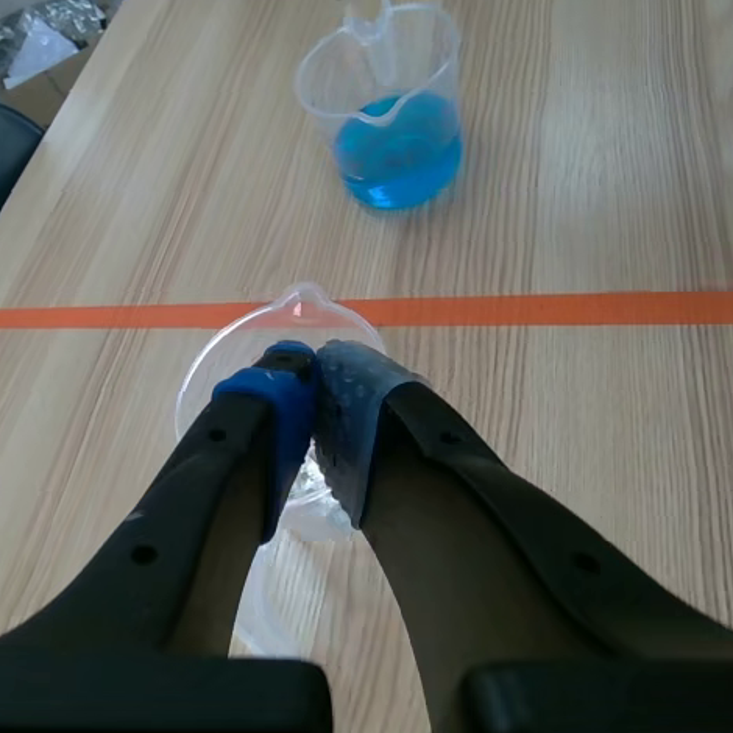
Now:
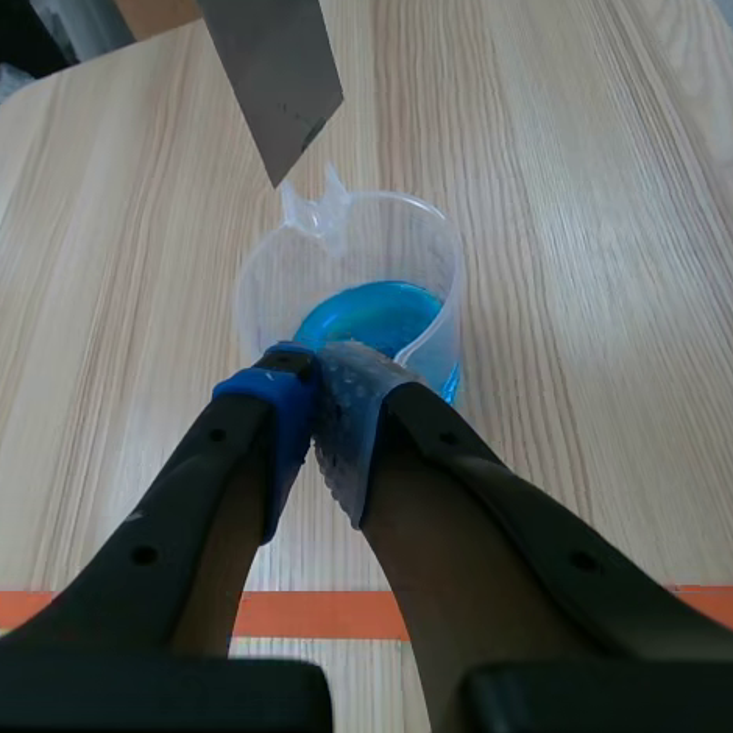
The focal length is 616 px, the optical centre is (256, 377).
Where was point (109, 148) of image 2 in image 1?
[223, 15]
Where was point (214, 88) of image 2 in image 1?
out of view
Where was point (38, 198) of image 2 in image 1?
[159, 52]
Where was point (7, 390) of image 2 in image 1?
[119, 184]
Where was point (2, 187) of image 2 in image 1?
[130, 45]
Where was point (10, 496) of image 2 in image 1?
[114, 251]
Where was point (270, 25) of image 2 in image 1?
out of view
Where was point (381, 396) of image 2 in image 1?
on the gripper
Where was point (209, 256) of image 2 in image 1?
[291, 92]
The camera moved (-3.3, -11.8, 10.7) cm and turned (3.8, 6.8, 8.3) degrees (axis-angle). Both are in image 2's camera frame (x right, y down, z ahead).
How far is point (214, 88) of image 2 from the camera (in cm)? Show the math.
In image 1: out of view, so can't triangulate
Estimated depth ≈ 51.2 cm
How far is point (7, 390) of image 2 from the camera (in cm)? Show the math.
In image 1: (119, 184)
Lens distortion: small
Corrected for the turn = (119, 184) rotated by (-3.8, -6.8, -8.3) degrees = (19, 249)
Parallax in y = 249 - 390 = -141 px
Pixels from centre = 249 - 377 = -128 px
Depth = (focal length · move down - pixels from centre · move ahead) / parallax = (616 · (-11.8) - (-128) · 10.7) / (-141) = (-7268.8 - (-1369.6)) / (-141) = -5899.2 / (-141) = 41.8 cm
